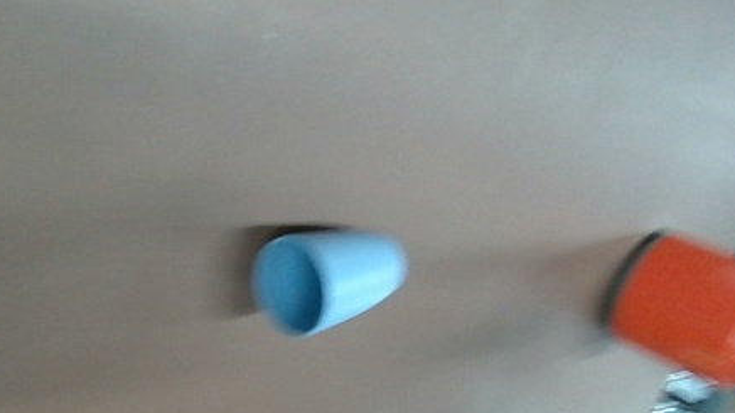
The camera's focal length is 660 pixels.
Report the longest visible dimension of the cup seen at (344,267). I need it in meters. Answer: 0.128 m
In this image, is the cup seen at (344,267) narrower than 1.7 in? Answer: No
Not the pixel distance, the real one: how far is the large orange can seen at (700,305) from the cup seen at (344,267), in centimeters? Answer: 65.7 cm
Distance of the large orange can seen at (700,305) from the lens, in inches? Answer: 34.7 in
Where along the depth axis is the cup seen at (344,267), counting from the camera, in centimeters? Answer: 48.5 cm
